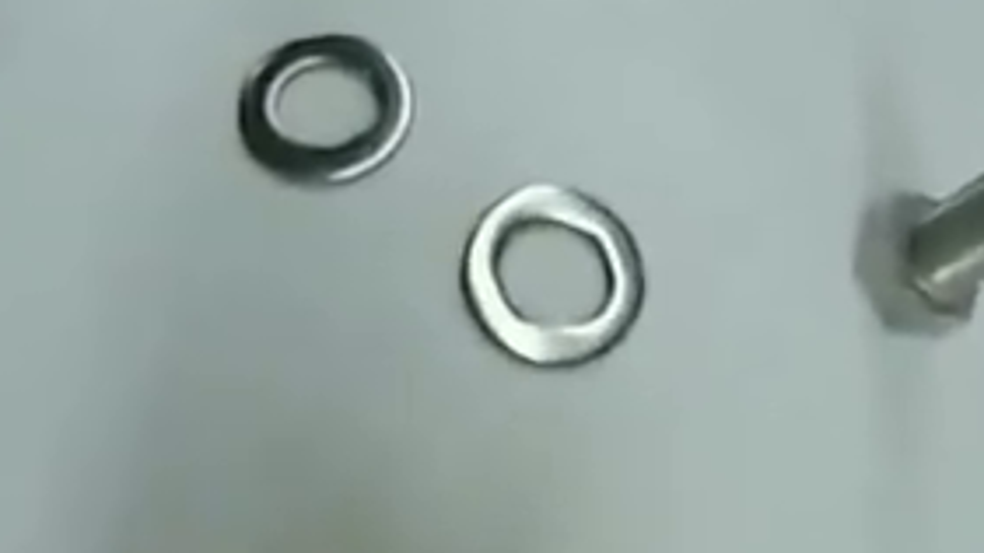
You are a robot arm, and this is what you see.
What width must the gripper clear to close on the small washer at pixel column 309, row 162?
Approximately 0.036 metres
